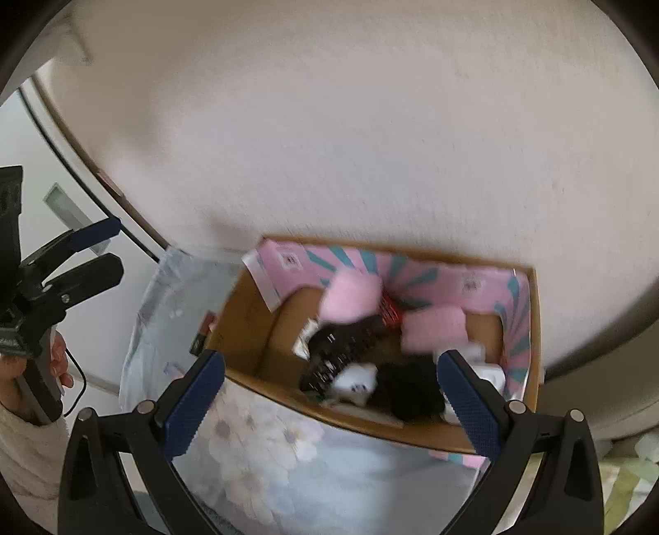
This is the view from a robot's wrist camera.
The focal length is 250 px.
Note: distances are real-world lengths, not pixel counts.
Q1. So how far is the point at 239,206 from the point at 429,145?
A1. 22 centimeters.

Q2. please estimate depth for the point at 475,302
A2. 24 centimeters.

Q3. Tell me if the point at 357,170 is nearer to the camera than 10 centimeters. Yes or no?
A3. No.

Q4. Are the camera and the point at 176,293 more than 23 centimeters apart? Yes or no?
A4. Yes.

